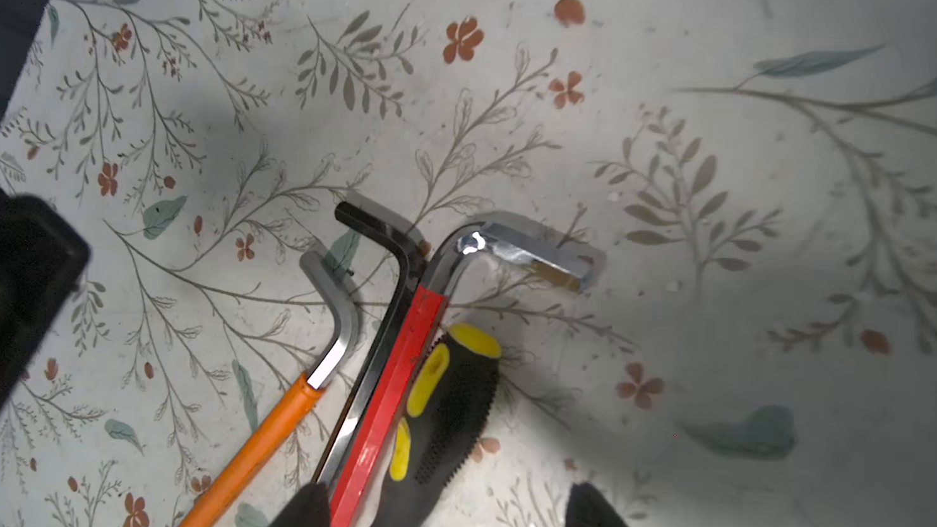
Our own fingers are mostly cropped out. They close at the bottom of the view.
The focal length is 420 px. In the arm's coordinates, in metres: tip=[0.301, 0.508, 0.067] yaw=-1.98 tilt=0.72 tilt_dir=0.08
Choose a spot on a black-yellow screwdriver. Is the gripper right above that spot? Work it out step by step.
Black-yellow screwdriver: pixel (442, 421)
Going straight down, the gripper lands at: (504, 450)
Offset right in the picture ~ -0.012 m
Offset up in the picture ~ 0.012 m
Picture right, in the arm's axes = (cos(yaw), sin(yaw)) = (cos(-1.98), sin(-1.98)) = (-0.398, -0.917)
Picture up, in the arm's axes = (-sin(yaw), cos(yaw)) = (0.917, -0.398)
Move = offset right * picture right + offset up * picture up = -0.012 * (-0.398, -0.917) + 0.012 * (0.917, -0.398) = (0.016, 0.006) m
Goal = tip + move = (0.301, 0.508) + (0.016, 0.006) = (0.317, 0.514) m
Distance to move = sqrt(0.016**2 + 0.006**2) = 0.017 m
Lined up (within 0.02 m)? 0.017 < 0.02, so yes
